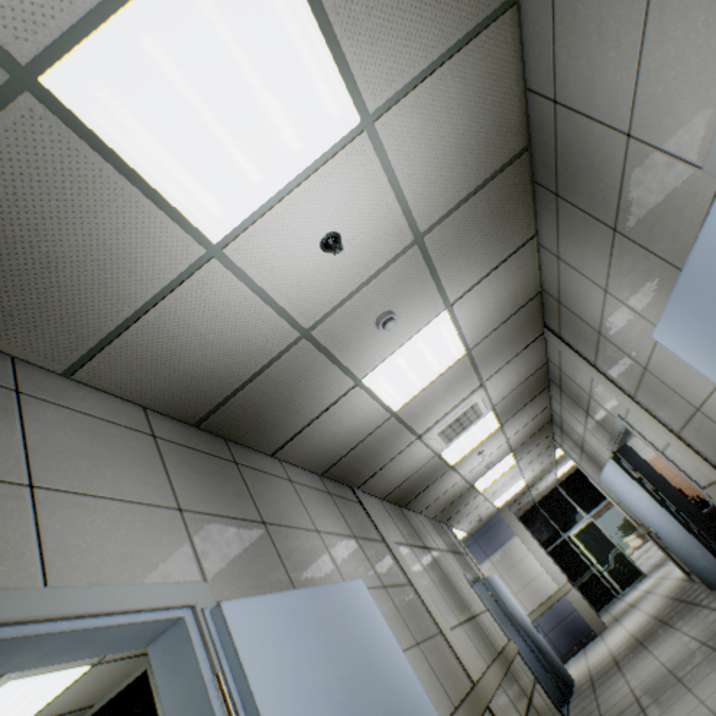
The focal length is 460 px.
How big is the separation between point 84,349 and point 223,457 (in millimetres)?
1303

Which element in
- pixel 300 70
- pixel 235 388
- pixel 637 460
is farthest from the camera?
pixel 637 460

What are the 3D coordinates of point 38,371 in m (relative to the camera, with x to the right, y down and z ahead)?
(-1.52, 0.05, 2.20)

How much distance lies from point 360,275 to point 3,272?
6.20 feet

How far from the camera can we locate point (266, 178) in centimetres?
215

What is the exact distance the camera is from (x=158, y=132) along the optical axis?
1.75 metres

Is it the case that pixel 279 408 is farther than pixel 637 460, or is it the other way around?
pixel 637 460

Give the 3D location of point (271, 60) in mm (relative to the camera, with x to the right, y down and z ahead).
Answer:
(-353, -1213, 1775)

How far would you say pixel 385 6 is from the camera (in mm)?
1866

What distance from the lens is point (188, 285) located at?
2341 mm

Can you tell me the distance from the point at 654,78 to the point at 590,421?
19.0 feet

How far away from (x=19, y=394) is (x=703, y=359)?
3672mm

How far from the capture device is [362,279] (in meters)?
3.06

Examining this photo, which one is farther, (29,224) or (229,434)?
(229,434)

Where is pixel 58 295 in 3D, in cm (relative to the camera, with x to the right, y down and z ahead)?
(-132, -28, 200)

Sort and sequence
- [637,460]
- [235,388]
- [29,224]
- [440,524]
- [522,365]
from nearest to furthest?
[29,224] → [235,388] → [522,365] → [637,460] → [440,524]

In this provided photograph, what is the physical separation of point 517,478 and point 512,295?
310 inches

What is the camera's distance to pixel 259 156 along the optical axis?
205 cm

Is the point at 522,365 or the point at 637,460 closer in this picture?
the point at 522,365

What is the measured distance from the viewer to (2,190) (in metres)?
1.61

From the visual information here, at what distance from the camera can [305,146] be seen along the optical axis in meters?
2.14

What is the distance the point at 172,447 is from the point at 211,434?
58 cm

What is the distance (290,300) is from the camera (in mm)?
2822
